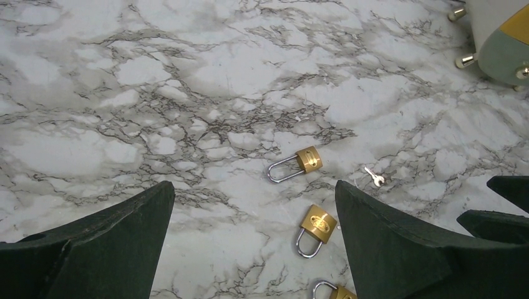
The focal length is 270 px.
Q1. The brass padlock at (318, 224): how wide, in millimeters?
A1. 36 mm

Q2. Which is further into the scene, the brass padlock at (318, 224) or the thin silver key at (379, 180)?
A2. the thin silver key

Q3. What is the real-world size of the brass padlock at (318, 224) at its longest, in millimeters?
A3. 57 mm

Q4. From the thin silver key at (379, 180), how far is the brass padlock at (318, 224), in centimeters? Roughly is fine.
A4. 12 cm

